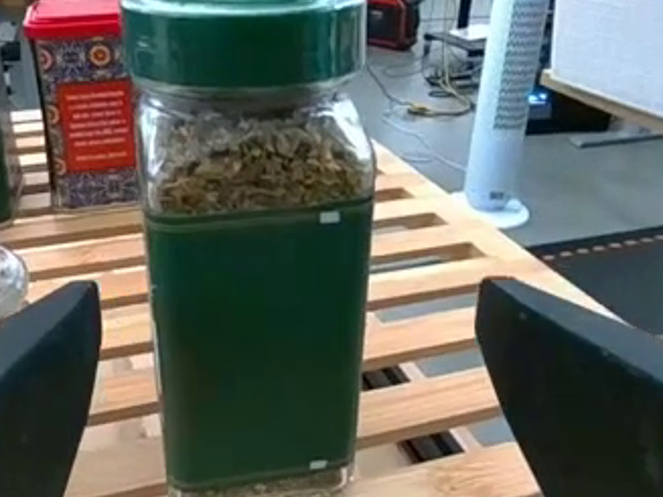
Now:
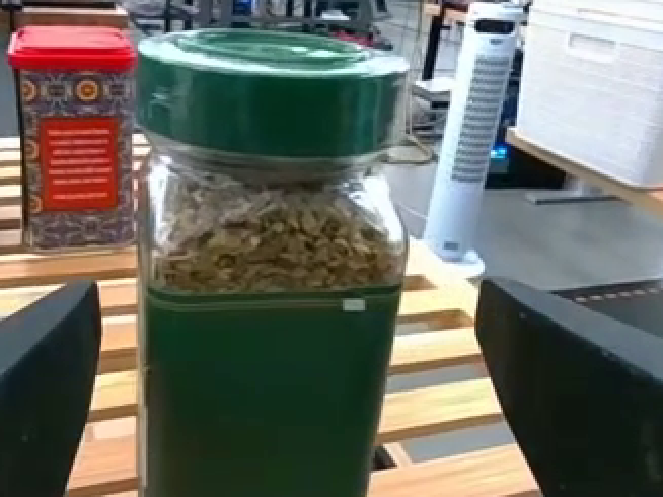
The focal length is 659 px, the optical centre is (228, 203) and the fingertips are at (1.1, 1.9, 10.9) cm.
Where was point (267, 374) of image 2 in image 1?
[259, 285]
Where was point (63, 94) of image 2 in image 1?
[77, 60]
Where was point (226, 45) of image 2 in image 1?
out of view
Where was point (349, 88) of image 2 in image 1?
[308, 21]
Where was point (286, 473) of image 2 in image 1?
[286, 375]
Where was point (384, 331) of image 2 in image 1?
[360, 239]
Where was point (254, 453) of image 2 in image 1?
[254, 357]
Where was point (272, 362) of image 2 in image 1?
[262, 273]
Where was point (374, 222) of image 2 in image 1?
[343, 142]
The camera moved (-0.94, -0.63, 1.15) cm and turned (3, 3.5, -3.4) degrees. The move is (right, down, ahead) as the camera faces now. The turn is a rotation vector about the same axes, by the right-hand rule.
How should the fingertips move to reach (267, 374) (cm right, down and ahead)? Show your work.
In image 1: (259, 285)
Lens distortion: small
Corrected for the turn = (259, 285) rotated by (-3, -3.5, 3.4) degrees = (213, 321)
Shift in x = 213 - 267 = -54 px
Pixels from centre = 213 - 228 = -15 px
Depth = (focal length × move right - pixels from centre × move ahead) / shift = (659 × (-0.94) - (-15) × 1.15) / (-54) = (-619.46 - (-17.25)) / (-54) = -602.21 / (-54) = 11.2 cm
Right of the camera = (x - centre x) × depth / focal length = (267 - 228) × 11.2 / 659 = 0.7 cm
Down from the camera = (y - centre y) × depth / focal length = (374 - 203) × 11.2 / 659 = 2.9 cm
From the fingertips = (right, down, depth) - fingertips = (0.7, 2.9, 11.2) - (1.1, 1.9, 10.9) = (-0.4, 1.0, 0.3) cm
Between the fingers? maybe
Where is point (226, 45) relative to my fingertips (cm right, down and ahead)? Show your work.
In image 1: out of view, so can't triangulate
Depth by eye ≈ 10.9 cm
Right of the camera = (x - centre x) × depth / focal length = (226 - 228) × 10.9 / 659 = 0.0 cm
Down from the camera = (y - centre y) × depth / focal length = (45 - 203) × 10.9 / 659 = -2.6 cm
From the fingertips = (right, down, depth) - fingertips = (0.0, -2.6, 10.9) - (1.1, 1.9, 10.9) = (-1.1, -4.5, 0.0) cm
Between the fingers? no
